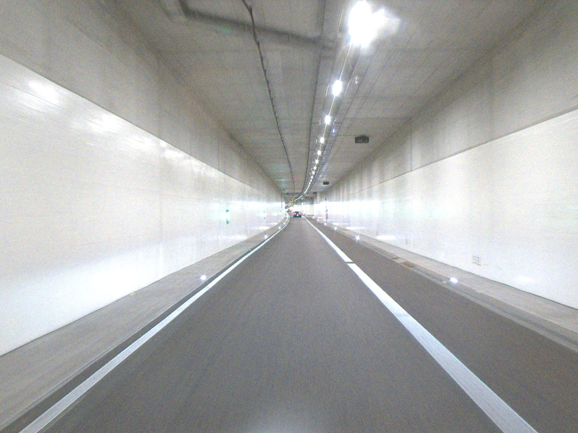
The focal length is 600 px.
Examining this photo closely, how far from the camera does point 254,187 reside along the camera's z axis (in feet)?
132

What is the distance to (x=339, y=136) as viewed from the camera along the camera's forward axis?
28553 mm

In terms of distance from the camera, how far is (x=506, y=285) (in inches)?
495

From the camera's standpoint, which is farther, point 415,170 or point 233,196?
point 233,196

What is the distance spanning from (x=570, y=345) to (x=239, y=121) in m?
18.1

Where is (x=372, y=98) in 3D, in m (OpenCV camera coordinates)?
(2.65, -3.58, 19.21)

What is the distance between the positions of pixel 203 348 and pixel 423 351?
250 centimetres

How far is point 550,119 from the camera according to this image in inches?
410

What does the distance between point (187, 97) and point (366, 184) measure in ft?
80.3

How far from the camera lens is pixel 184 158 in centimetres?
1648

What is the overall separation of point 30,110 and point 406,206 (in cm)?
1926

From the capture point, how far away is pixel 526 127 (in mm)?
11583

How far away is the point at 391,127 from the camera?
25.8m

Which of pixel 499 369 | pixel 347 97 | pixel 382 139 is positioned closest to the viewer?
pixel 499 369

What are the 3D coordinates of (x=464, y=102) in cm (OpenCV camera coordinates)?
(462, -286, 1576)

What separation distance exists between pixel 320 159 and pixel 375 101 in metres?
20.7

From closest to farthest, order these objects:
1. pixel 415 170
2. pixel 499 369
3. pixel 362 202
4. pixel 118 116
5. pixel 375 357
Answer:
pixel 499 369 < pixel 375 357 < pixel 118 116 < pixel 415 170 < pixel 362 202

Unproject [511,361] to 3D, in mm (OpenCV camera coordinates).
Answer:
(2371, 1469, 6384)

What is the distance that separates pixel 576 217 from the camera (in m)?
9.52

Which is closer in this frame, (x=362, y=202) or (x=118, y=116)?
(x=118, y=116)

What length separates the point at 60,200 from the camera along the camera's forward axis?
26.0 ft

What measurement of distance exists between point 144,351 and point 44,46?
3764mm

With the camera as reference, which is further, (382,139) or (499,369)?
(382,139)
